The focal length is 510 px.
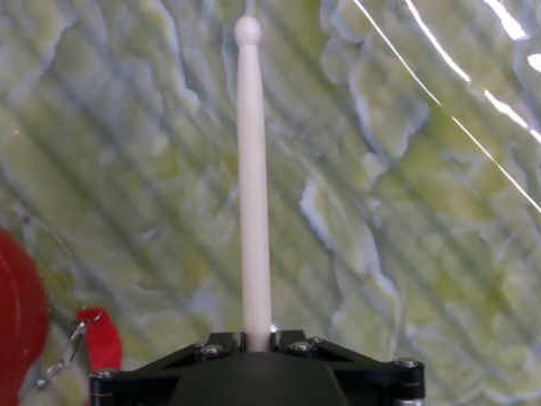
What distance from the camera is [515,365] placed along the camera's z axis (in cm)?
42.5

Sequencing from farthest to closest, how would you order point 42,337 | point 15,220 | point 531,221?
point 531,221 > point 15,220 > point 42,337

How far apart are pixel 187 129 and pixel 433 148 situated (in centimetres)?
19.7

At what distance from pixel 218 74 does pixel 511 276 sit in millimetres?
288

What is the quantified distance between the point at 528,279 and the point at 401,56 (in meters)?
0.208

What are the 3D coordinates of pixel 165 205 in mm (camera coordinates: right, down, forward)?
(-84, 2, 402)

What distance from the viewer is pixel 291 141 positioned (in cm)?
40.6

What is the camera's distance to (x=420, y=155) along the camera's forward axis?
16.25 inches

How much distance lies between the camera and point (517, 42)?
413mm

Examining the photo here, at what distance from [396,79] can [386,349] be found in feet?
0.713

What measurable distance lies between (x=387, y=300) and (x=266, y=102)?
18.7 centimetres

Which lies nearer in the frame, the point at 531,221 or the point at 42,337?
the point at 42,337

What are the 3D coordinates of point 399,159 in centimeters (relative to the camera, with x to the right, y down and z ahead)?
(10.4, -3.5, 41.2)

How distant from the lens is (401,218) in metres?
0.414

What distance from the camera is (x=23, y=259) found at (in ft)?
1.147

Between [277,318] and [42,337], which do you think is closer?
[42,337]

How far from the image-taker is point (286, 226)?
40.9 cm

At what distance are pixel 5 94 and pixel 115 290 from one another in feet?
0.569

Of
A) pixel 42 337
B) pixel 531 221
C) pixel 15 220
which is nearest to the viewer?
pixel 42 337

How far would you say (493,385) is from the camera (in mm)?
424

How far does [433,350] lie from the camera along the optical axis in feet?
1.379

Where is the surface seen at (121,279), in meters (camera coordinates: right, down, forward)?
(-0.118, 0.060, 0.401)
